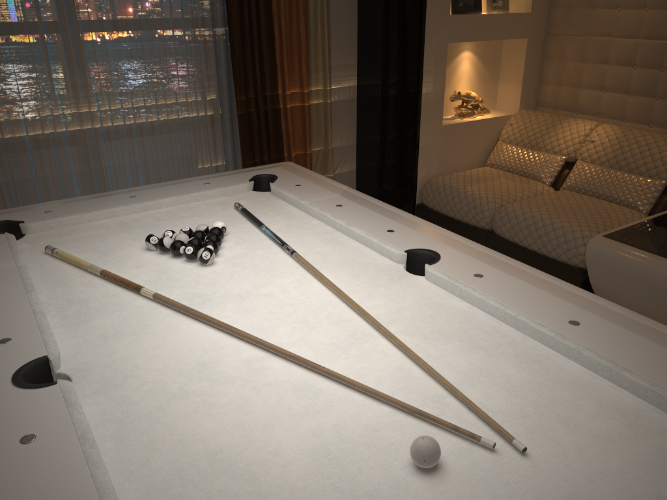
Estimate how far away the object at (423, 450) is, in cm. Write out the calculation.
Endpoints: (425, 435), (425, 468)
Actual size ~ 6.1 cm
Apparent size = 468 - 435 = 33 px
Focal length ~ 580 px
Distance = focal length * actual size / apparent size = 580 * 6.1 / 33 = 107.2 cm
